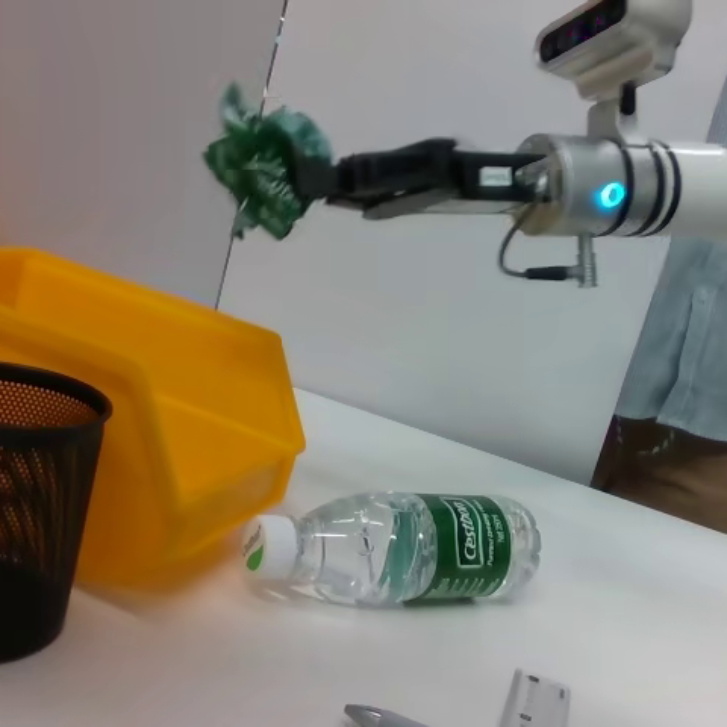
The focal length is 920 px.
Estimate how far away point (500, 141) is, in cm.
84.8
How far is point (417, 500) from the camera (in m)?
0.53
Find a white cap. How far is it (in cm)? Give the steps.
Location: (270, 538)
Edges: (270, 515), (270, 579)
Apparent size = 579 - 515 = 64 px
Actual size ~ 3.2 cm
Depth = focal length * actual size / apparent size = 920 * 3.2 / 64 = 46.0 cm
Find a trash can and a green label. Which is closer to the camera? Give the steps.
Trash can: at (18, 546), depth ~ 37.6 cm
Green label: at (473, 523), depth ~ 52.9 cm
Depths: 37.6 < 52.9
Answer: trash can
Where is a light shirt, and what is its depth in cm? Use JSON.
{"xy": [711, 367], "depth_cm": 101.7}
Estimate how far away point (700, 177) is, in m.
0.55
